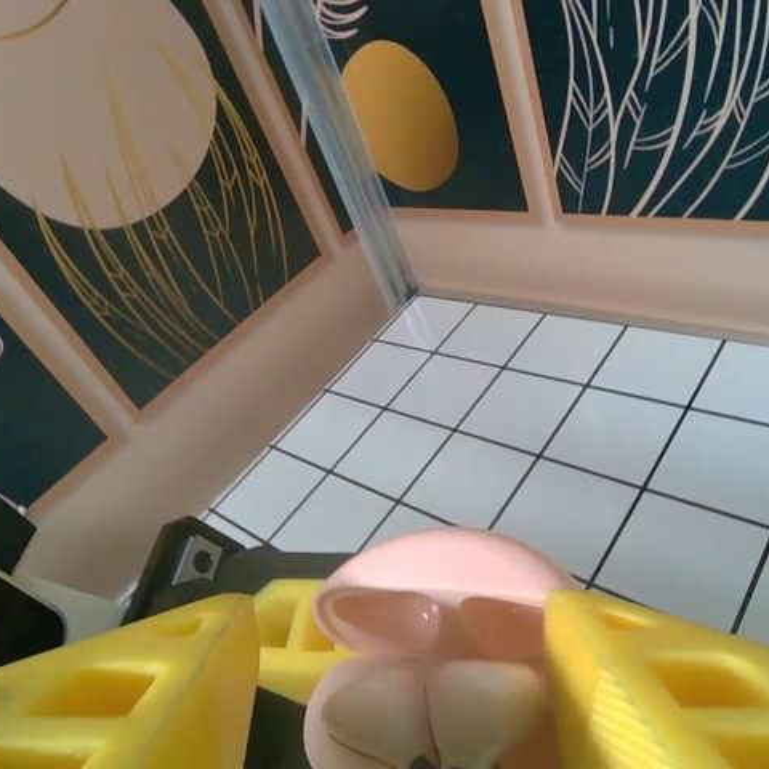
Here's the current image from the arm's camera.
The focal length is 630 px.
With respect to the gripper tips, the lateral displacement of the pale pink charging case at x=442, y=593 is 0.006 m right.
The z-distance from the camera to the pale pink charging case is 0.097 m.
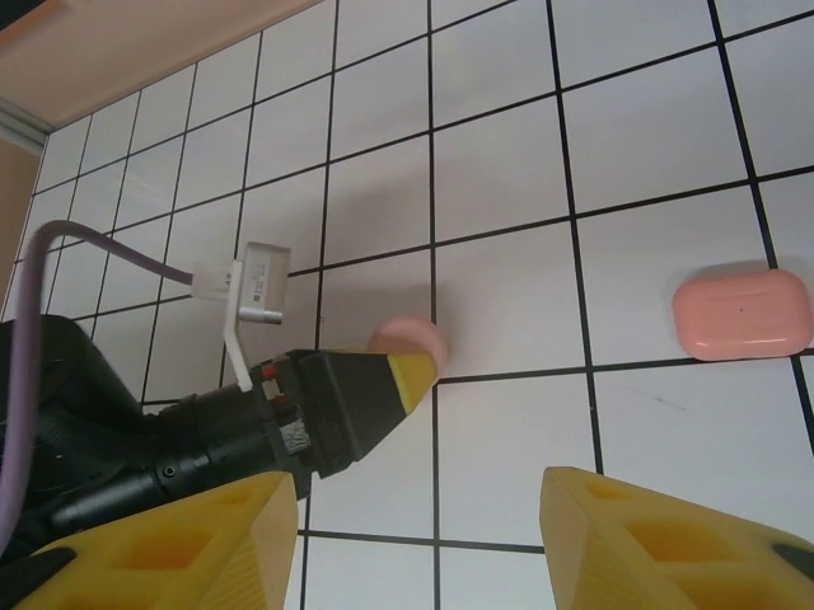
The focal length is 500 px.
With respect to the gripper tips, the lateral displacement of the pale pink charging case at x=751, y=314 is 0.169 m right.
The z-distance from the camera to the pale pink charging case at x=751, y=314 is 0.248 m.
